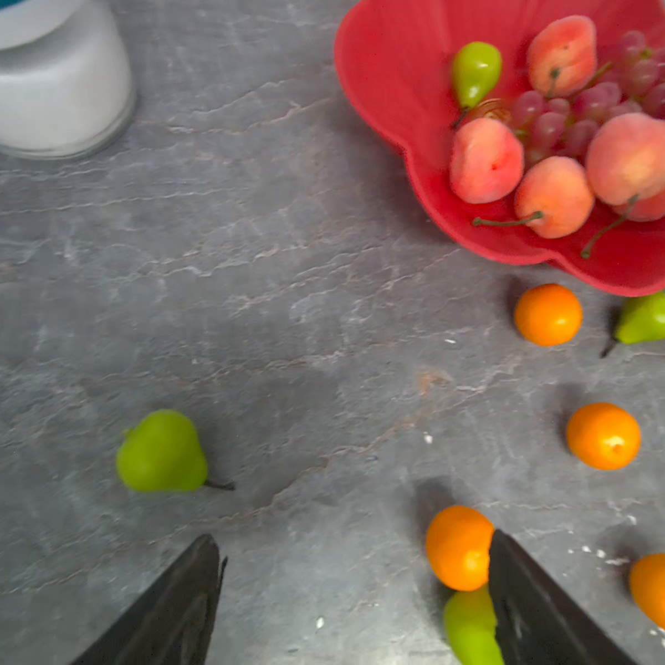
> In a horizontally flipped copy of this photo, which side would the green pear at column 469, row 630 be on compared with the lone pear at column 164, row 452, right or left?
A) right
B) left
B
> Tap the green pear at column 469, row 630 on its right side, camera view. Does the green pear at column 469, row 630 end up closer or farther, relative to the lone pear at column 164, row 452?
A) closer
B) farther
A
